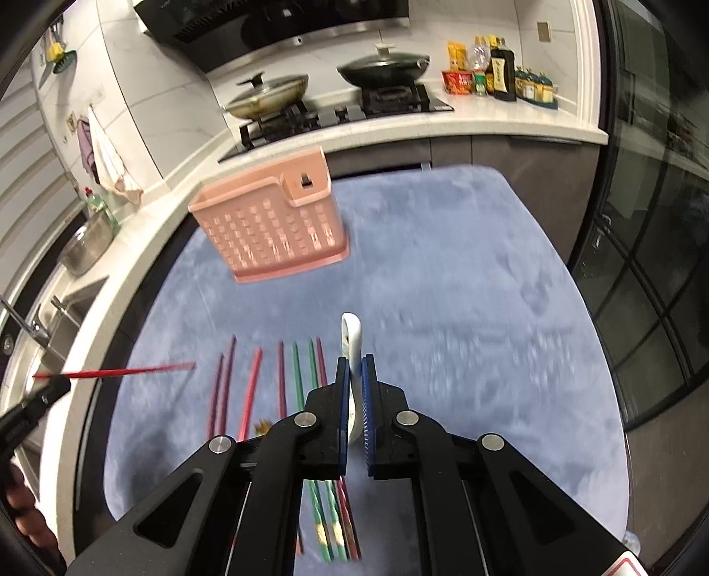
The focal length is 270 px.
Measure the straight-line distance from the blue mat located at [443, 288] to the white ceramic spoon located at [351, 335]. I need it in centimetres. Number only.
22
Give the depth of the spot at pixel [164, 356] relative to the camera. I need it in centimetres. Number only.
34
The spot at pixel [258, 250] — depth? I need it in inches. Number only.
14
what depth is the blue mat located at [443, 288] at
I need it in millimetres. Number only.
314
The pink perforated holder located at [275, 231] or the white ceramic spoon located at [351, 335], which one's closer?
white ceramic spoon
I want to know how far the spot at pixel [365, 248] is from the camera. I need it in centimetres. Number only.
39
